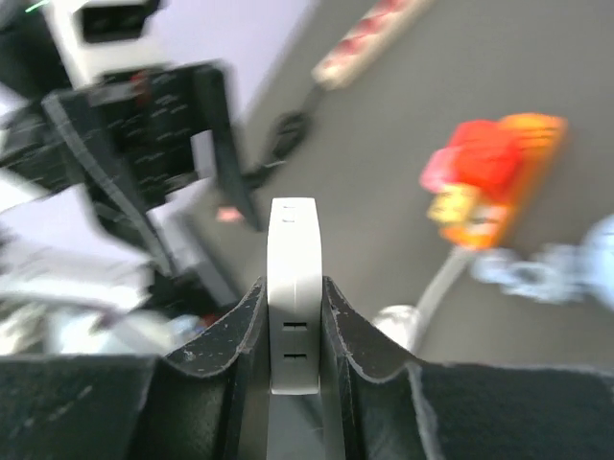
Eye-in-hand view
1. How wide must the gripper open to fit around the white plastic adapter block at pixel (293, 244)? [mm]
roughly 16 mm
2. Measure the white plastic adapter block at pixel (293, 244) for me, longest side. [mm]
roughly 71 mm
